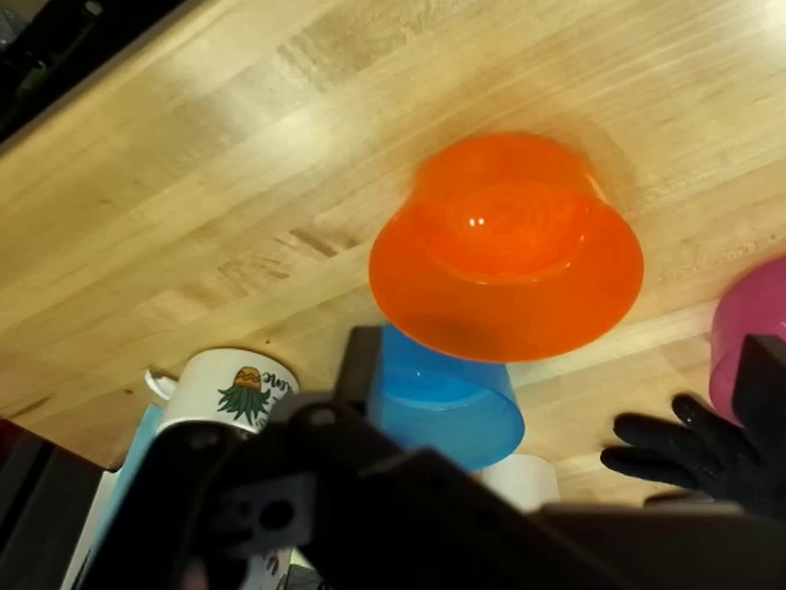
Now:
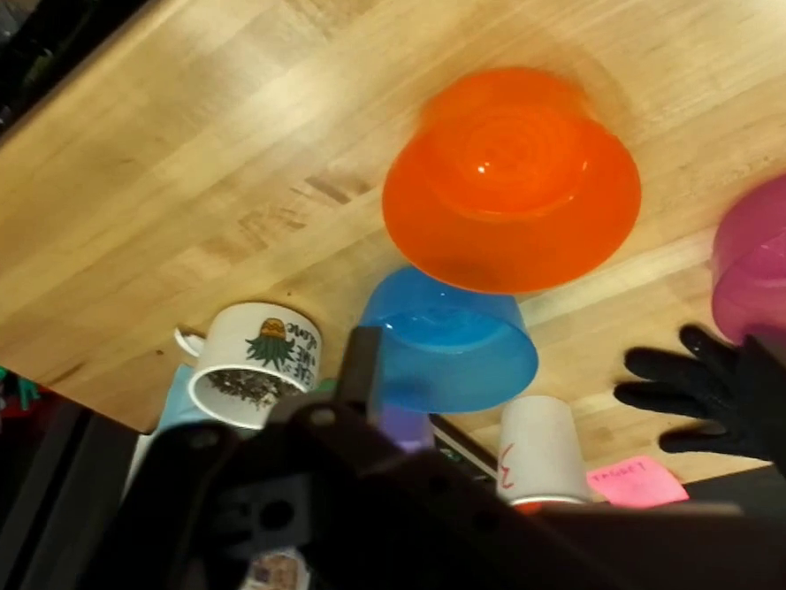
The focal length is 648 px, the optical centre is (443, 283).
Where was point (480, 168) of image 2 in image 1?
[475, 231]
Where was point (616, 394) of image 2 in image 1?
[603, 458]
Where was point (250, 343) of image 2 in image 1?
[223, 393]
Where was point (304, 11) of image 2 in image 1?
[298, 64]
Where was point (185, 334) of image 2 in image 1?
[156, 376]
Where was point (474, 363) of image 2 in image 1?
[458, 422]
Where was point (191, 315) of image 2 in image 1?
[164, 357]
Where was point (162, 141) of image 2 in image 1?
[141, 184]
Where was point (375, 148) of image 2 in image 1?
[366, 203]
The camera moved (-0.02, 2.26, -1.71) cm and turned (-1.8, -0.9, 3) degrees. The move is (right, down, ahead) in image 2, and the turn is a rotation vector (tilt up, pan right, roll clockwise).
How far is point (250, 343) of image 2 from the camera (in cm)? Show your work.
In image 1: (223, 393)
Lens distortion: small
Without the rotation = (223, 393) rotated by (1.8, 0.9, -3) degrees = (241, 383)
Shift in y = 383 - 343 = 40 px
Pixels from centre = 383 - 283 = 100 px
Depth = (focal length * move down - pixels from centre * move ahead) / shift = (648 * 2.26 - 100 * (-1.71)) / 40 = (1464.48 - (-171)) / 40 = 1635.48 / 40 = 40.9 cm
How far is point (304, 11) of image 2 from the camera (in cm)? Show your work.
In image 1: (298, 64)
Lens distortion: small
Without the rotation = (298, 64) rotated by (1.8, 0.9, -3) degrees = (295, 50)
Shift in y = 50 - 11 = 39 px
Pixels from centre = 50 - 283 = -233 px
Depth = (focal length * move down - pixels from centre * move ahead) / shift = (648 * 2.26 - (-233) * (-1.71)) / 39 = (1464.48 - 398.43) / 39 = 1066.05 / 39 = 27.3 cm
